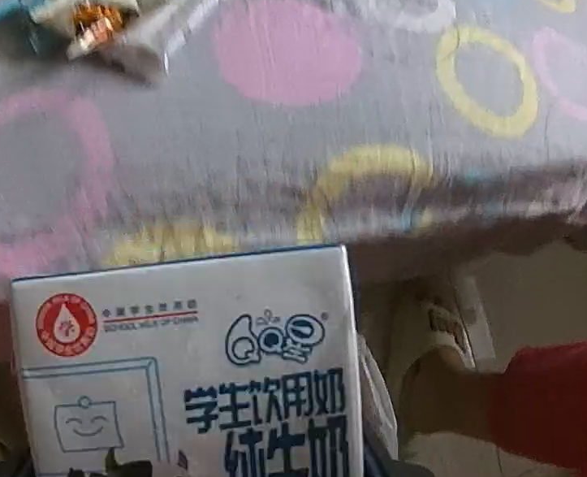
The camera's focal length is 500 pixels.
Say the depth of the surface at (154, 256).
The surface at (154, 256) sits about 10in away.
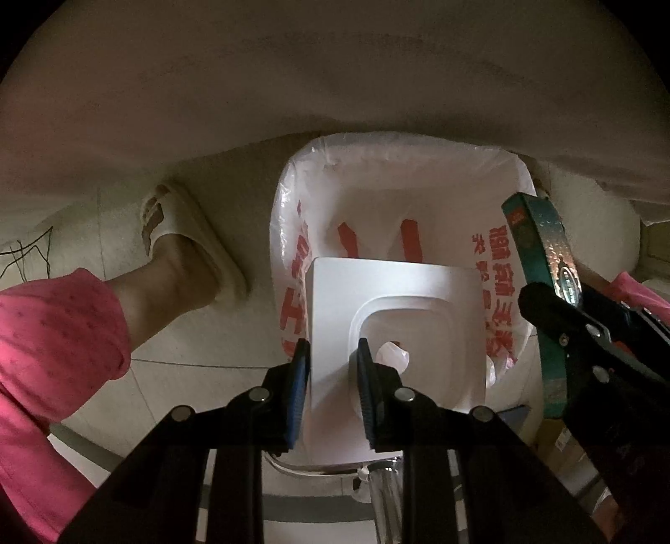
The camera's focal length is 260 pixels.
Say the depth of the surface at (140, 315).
The surface at (140, 315) sits about 9in away.
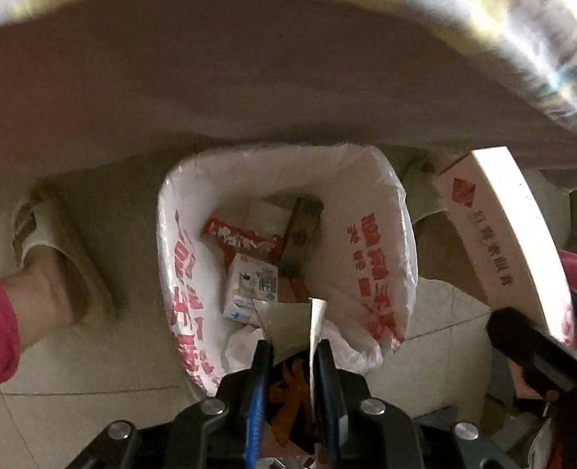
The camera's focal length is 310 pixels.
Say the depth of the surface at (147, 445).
The surface at (147, 445) sits about 2in away.
